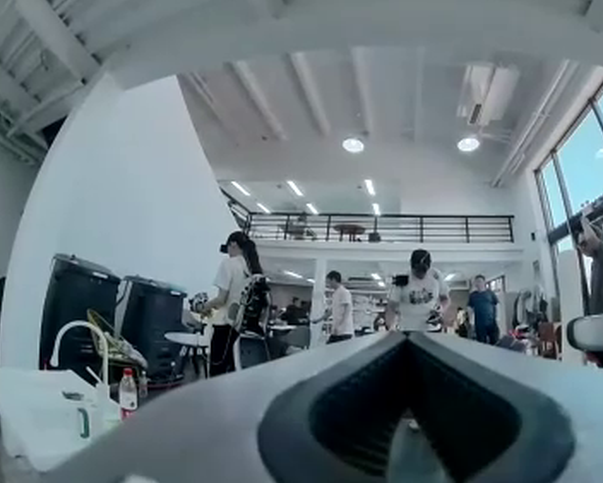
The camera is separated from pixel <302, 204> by 7624 millimetres.
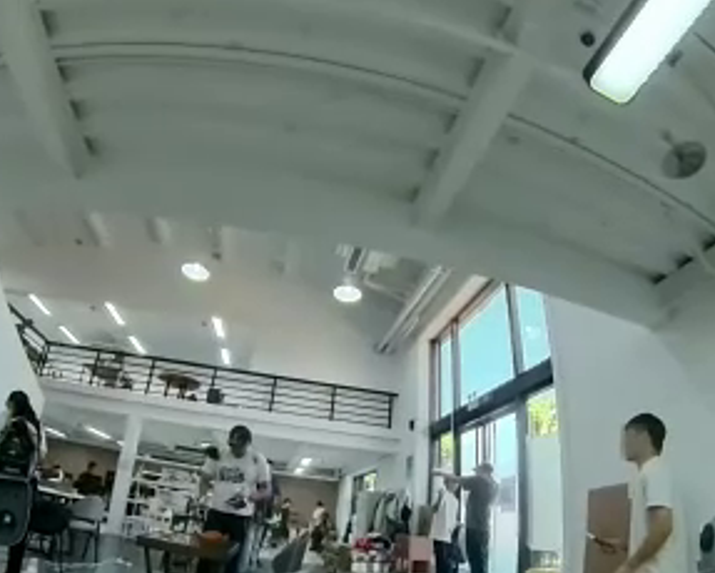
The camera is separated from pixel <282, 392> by 6194 millimetres.
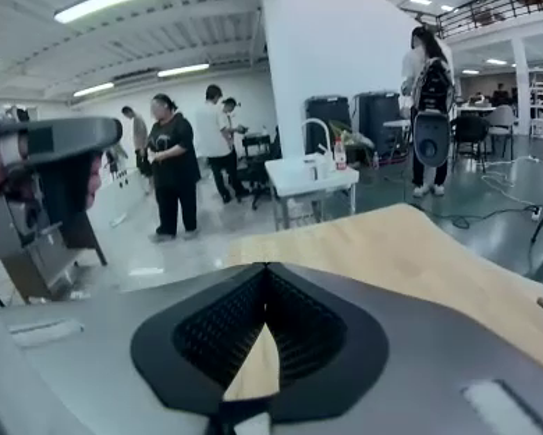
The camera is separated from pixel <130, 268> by 1858 millimetres.
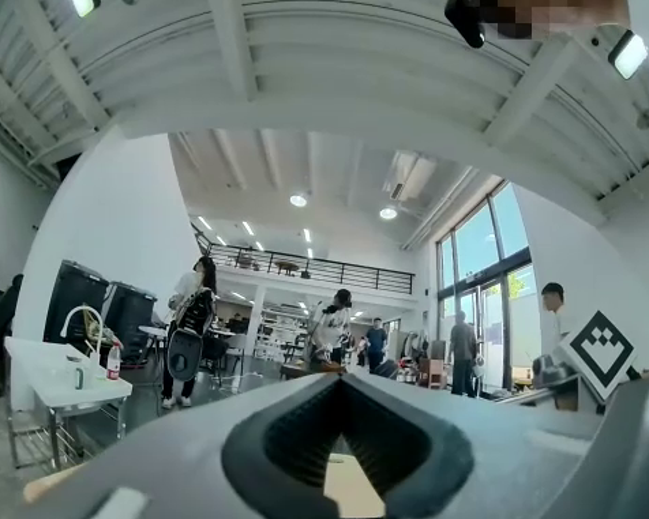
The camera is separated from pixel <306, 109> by 1284 millimetres.
